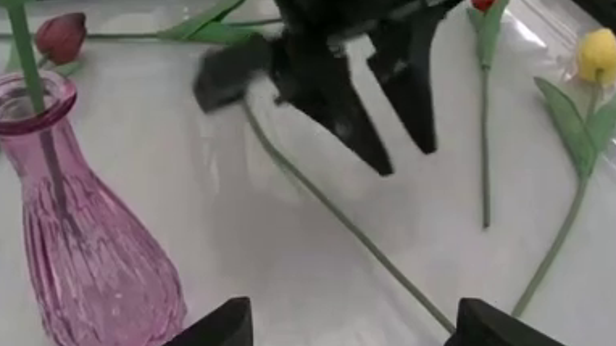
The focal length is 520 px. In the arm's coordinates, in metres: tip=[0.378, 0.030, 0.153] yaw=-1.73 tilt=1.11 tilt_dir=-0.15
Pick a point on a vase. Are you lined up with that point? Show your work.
Vase: pixel (102, 267)
Where the gripper would land, going straight down: below the picture
Error right in the picture ≈ -0.101 m
Error up in the picture ≈ 0.082 m
Picture right, in the arm's axes = (cos(yaw), sin(yaw)) = (cos(-1.73), sin(-1.73)) = (-0.159, -0.987)
Picture up, in the arm's axes = (-sin(yaw), cos(yaw)) = (0.987, -0.159)
Move = error right · picture right + error up · picture up = -0.101 · (-0.159, -0.987) + 0.082 · (0.987, -0.159) = (0.097, 0.087) m
Target = tip + move = (0.378, 0.030) + (0.097, 0.087) = (0.475, 0.117) m
Length of the move = √(0.097² + 0.087²) = 0.130 m
Lined up (within 0.02 m)? 0.130 ≥ 0.02, so no
